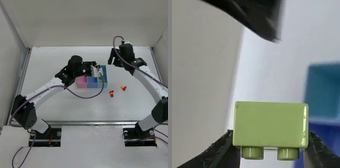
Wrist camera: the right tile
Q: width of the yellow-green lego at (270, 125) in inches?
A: 0.8
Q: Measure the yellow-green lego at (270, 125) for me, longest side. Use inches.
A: 1.2
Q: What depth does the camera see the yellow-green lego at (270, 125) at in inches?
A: 4.7
